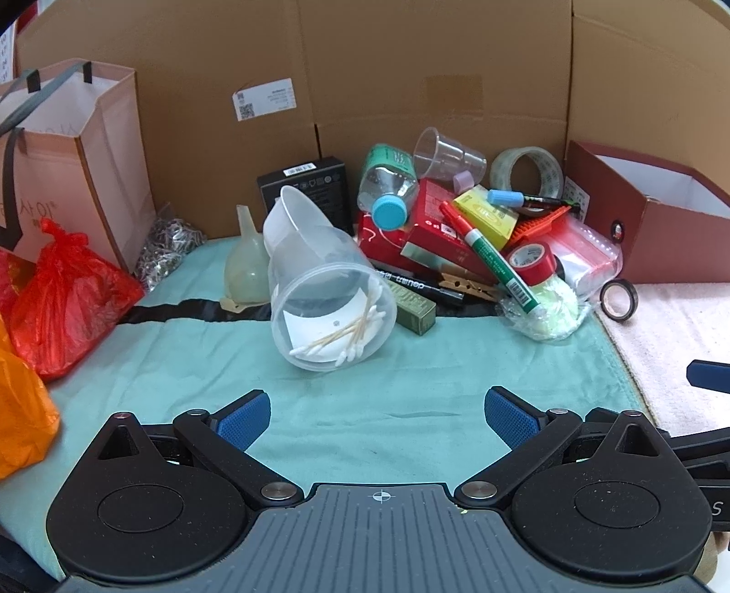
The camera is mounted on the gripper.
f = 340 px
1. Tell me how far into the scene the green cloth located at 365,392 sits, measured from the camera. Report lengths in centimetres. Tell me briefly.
Around 25.1 cm.
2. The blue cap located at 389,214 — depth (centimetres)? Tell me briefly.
Close to 29.7 cm.
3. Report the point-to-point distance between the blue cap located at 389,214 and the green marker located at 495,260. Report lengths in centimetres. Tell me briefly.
Looks like 10.2 cm.
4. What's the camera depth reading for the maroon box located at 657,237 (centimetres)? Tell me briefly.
Around 26.2 cm.
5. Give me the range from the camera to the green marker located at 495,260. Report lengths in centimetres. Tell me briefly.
The camera is 28.3 cm from the green marker located at 495,260.
